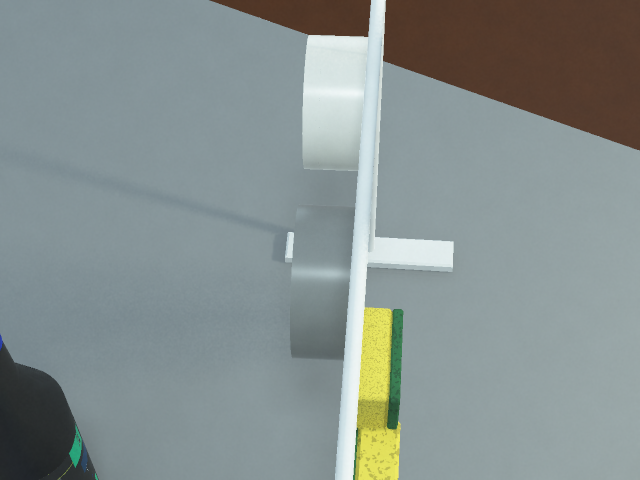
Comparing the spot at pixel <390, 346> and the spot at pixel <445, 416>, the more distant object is the spot at pixel <445, 416>.
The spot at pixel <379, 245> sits 113.7 centimetres from the camera.
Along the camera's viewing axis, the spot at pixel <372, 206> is 107.2 centimetres out.
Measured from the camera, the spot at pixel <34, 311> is 111.3 centimetres away.
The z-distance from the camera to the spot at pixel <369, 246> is 112.4 centimetres.
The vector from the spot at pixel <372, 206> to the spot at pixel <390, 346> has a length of 42.0 centimetres.
